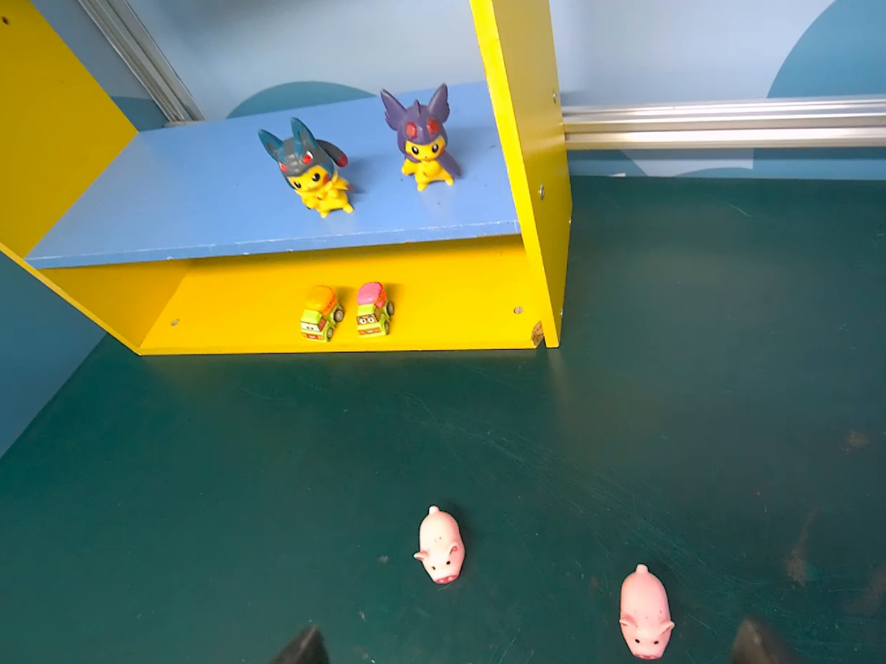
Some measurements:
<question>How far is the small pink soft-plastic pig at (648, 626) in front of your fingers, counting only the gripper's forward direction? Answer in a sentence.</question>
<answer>Along the tool axis, the small pink soft-plastic pig at (648, 626) sits beyond the tool tip by 146mm.</answer>
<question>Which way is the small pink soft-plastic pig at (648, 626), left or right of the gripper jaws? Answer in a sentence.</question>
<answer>Relative to my fingers, the small pink soft-plastic pig at (648, 626) is on my right.</answer>
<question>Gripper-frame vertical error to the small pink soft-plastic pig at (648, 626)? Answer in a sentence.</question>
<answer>The TCP, moving up or down in the gripper's frame to center on the small pink soft-plastic pig at (648, 626), needs to go 175mm down.</answer>
